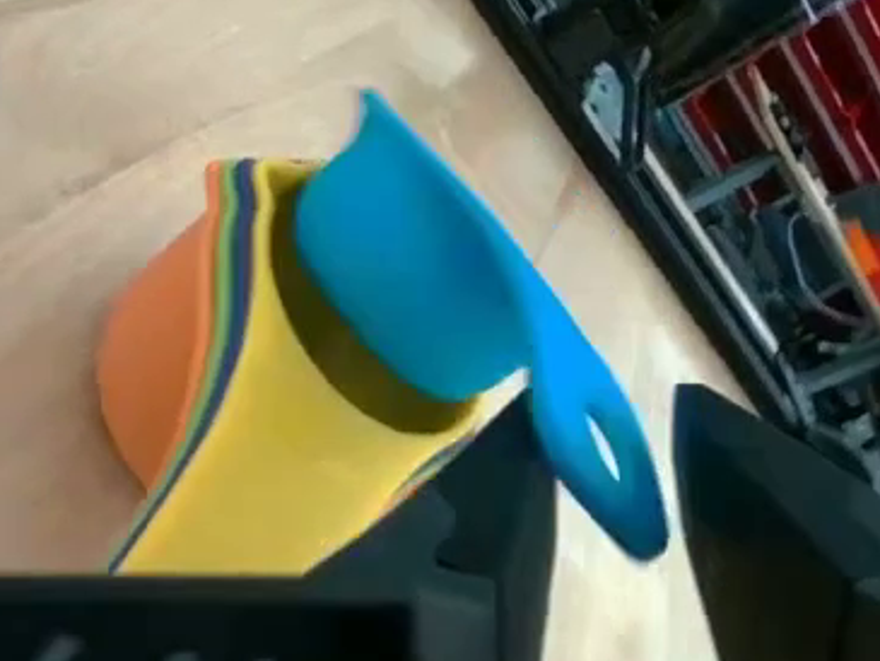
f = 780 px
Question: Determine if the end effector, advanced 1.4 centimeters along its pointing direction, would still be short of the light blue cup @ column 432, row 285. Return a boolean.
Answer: True

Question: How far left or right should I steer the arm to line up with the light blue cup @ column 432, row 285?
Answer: Left: 0.029 meters.

